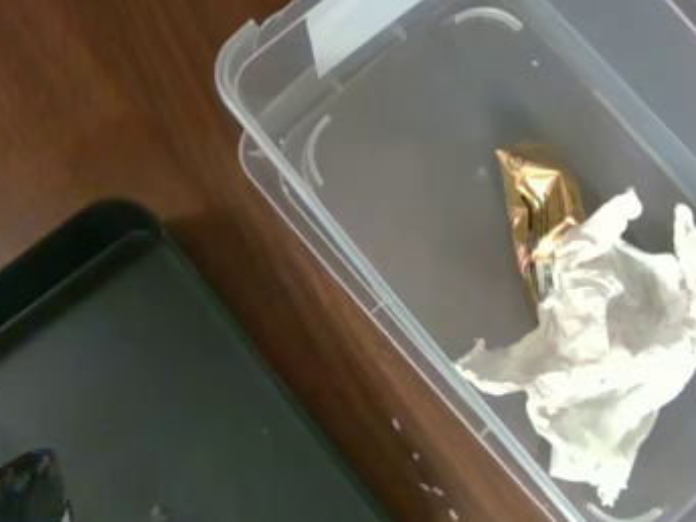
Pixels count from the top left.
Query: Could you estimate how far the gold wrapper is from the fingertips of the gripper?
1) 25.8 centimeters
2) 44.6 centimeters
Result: 1)
